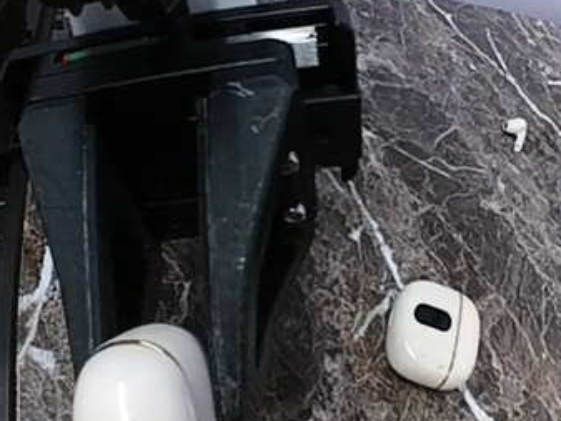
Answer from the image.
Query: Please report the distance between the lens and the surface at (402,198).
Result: 336 millimeters
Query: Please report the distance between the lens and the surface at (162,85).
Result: 131 millimeters
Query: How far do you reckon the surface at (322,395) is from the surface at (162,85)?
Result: 163 millimeters
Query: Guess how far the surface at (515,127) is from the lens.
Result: 407 millimeters
